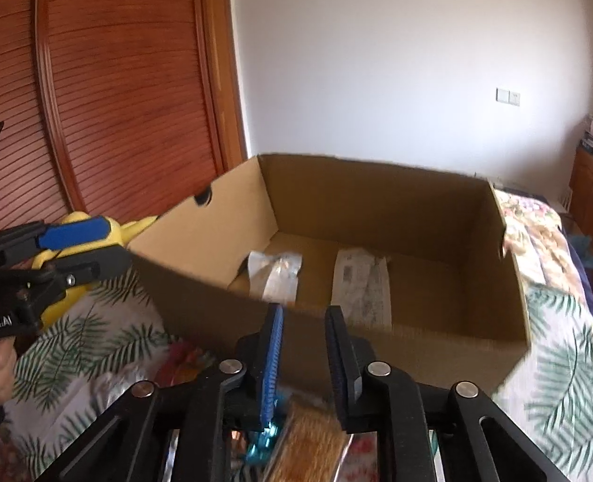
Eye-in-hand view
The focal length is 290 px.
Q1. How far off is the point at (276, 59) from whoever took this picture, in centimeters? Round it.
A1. From the lens, the point at (276, 59) is about 179 centimeters away.

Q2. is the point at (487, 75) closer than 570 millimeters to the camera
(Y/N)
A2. N.

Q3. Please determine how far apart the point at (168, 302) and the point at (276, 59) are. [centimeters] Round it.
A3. From the point at (168, 302) to the point at (276, 59) it is 207 centimeters.

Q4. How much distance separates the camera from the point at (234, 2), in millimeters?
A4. The point at (234, 2) is at a depth of 1614 millimeters.

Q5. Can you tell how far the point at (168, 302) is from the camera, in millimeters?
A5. The point at (168, 302) sits 232 millimeters from the camera.

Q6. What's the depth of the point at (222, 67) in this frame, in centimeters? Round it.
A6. The point at (222, 67) sits 178 centimeters from the camera.

